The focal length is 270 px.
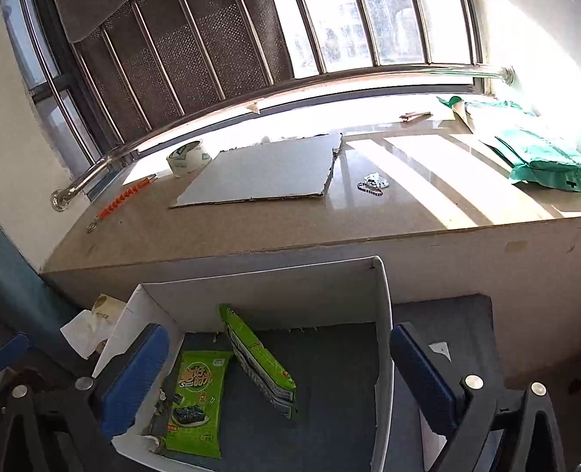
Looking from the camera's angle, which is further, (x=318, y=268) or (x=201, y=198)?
(x=201, y=198)

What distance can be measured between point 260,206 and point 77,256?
42.4cm

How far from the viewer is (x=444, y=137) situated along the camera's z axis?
0.387 meters

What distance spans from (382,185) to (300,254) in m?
0.143

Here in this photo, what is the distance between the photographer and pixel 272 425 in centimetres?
24.3

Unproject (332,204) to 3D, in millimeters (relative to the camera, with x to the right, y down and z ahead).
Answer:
(51, -38, 320)

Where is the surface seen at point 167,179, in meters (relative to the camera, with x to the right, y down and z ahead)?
(-0.282, -0.133, 0.562)

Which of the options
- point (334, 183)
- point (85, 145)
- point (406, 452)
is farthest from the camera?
point (85, 145)

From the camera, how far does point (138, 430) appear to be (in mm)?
231

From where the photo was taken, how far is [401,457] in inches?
7.14

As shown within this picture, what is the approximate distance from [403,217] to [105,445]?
0.970ft

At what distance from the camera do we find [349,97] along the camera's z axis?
654mm

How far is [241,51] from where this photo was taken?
51.0 centimetres

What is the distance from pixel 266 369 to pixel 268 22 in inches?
25.91

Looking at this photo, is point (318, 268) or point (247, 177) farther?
point (247, 177)

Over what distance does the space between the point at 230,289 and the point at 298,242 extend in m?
0.088

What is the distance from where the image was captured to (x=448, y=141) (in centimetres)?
37.5

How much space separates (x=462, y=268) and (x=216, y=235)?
307 millimetres

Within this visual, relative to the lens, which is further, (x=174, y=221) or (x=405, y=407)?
(x=174, y=221)

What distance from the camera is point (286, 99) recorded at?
2.159ft

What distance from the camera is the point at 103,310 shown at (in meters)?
0.336

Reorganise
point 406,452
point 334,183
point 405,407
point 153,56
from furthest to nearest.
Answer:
point 153,56 → point 334,183 → point 405,407 → point 406,452

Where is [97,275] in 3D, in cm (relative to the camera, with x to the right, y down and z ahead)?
(-34.4, 6.7, 38.3)
